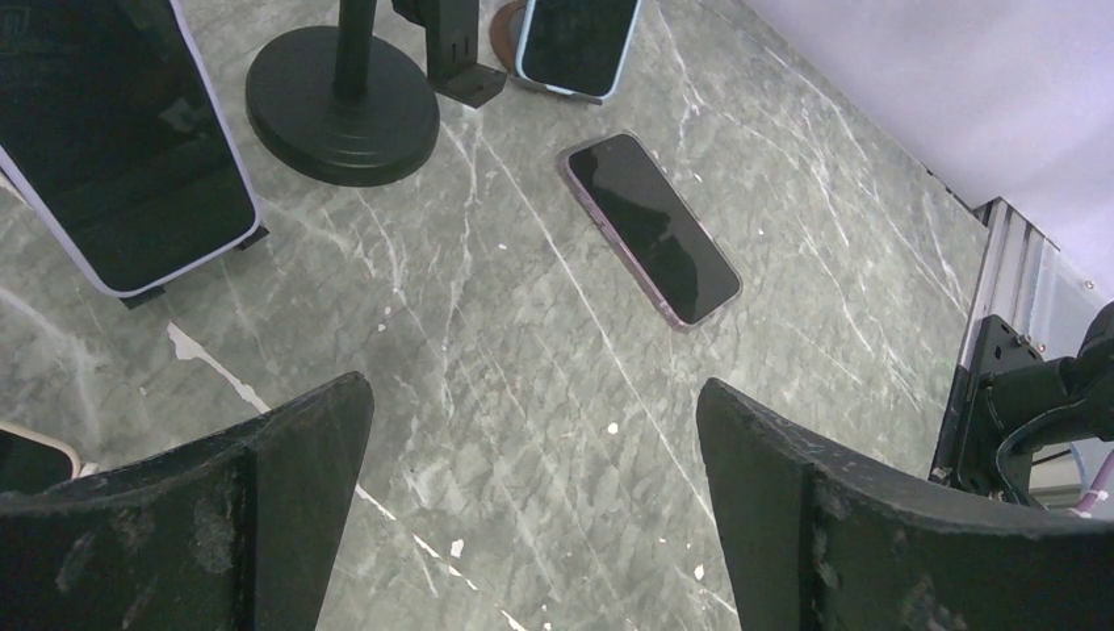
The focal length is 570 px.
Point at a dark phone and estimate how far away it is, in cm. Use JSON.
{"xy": [632, 203], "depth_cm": 40.0}
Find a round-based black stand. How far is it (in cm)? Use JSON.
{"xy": [342, 99], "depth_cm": 33.6}
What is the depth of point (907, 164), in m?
0.588
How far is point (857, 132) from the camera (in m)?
0.574
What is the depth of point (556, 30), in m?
0.387
